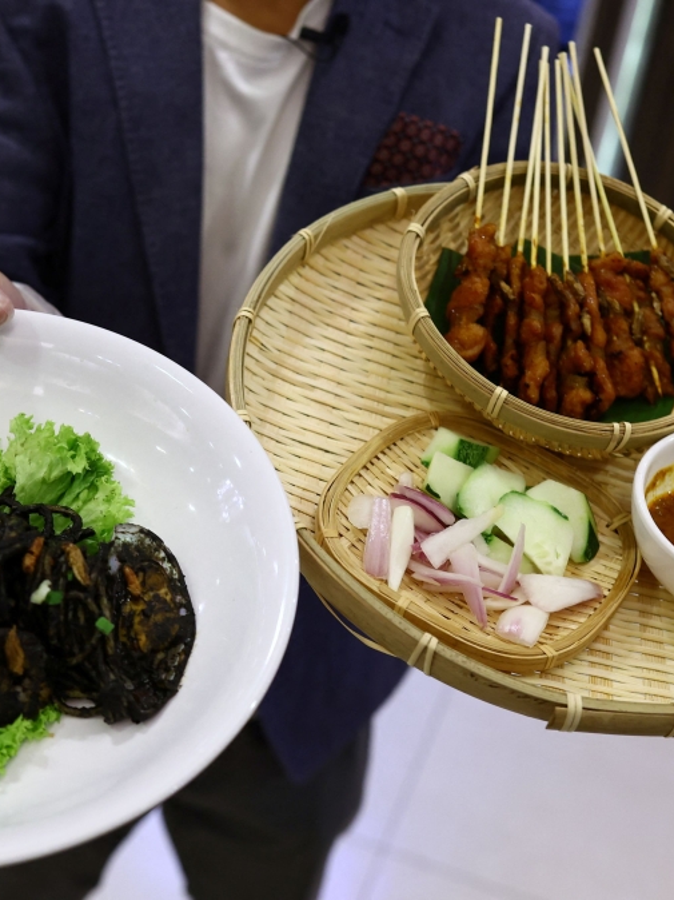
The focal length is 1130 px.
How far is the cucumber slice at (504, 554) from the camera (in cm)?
55.7
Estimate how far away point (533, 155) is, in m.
0.642
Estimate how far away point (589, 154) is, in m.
0.654
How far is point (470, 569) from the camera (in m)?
0.539
